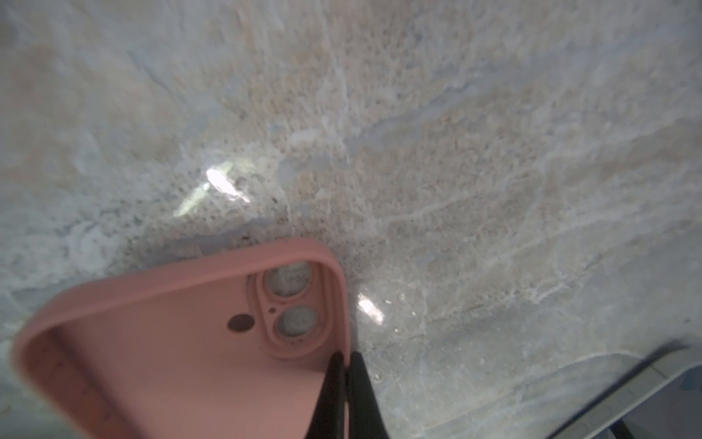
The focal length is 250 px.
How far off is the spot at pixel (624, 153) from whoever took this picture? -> The spot at pixel (624, 153) sits about 8 cm away.
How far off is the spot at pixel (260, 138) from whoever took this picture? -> The spot at pixel (260, 138) sits about 7 cm away.
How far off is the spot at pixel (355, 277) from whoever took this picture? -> The spot at pixel (355, 277) sits about 8 cm away.
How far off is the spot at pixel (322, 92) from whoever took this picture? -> The spot at pixel (322, 92) sits about 6 cm away.
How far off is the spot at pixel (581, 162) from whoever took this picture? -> The spot at pixel (581, 162) sits about 8 cm away.
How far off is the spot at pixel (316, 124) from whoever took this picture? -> The spot at pixel (316, 124) sits about 7 cm away.
